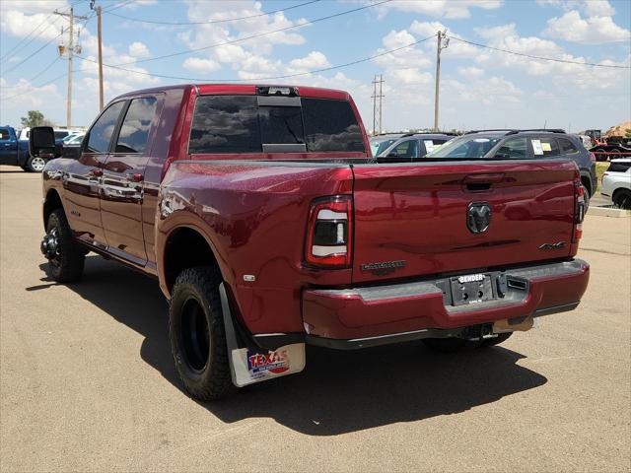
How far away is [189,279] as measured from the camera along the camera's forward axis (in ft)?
13.0

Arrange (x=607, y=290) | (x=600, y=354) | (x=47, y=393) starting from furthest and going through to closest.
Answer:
(x=607, y=290), (x=600, y=354), (x=47, y=393)

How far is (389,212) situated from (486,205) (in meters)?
0.67

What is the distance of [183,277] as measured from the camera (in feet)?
13.3

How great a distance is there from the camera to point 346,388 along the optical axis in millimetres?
4230

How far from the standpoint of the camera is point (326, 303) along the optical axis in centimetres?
314

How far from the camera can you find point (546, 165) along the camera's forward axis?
382 cm

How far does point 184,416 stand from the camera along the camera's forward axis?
3807 mm

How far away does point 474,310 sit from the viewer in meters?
3.51

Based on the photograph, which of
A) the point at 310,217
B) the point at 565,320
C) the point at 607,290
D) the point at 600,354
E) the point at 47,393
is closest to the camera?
the point at 310,217

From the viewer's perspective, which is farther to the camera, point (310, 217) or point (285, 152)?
point (285, 152)

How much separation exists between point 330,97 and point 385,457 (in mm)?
3271

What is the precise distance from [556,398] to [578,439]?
577mm

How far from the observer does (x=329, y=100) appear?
219 inches

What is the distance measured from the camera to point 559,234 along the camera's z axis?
3.95 m

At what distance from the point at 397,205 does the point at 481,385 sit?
1700 millimetres

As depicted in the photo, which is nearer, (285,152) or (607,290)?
(285,152)

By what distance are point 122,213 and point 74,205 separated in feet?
4.77

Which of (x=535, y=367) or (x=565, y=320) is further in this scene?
(x=565, y=320)

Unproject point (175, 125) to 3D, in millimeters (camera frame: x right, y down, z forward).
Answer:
(-1020, -805, 4695)

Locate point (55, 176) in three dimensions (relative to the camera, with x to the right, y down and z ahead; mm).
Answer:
(-2757, -633, 6867)

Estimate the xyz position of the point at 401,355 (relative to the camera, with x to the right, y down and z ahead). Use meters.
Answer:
(0.66, 0.91, 4.94)

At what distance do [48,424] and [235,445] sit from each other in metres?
1.12
